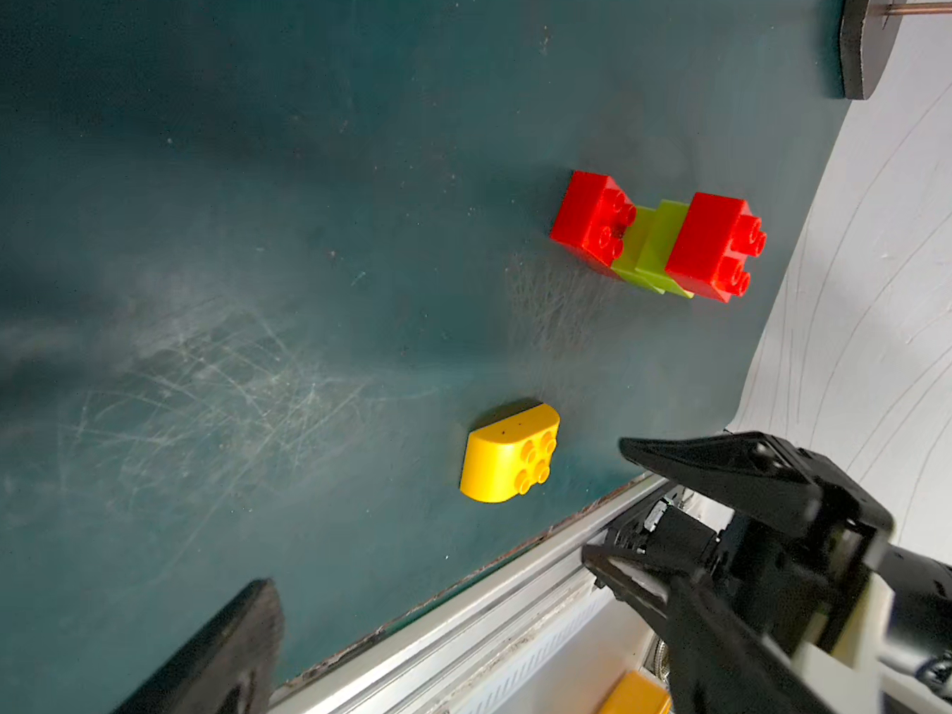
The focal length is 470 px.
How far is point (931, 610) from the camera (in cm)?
20.5
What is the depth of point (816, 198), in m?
0.632
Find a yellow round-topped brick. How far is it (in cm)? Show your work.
Position in the image: (511, 455)
Endpoints: (461, 476), (555, 439)
Size in the image = sqrt((555 - 461)^2 + (476 - 439)^2) = 101 px
Physical size ≈ 5.2 cm
Distance = focal length * physical size / size in the image = 470 * 5.2 / 101 = 24.2 cm
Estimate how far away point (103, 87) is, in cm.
9.5
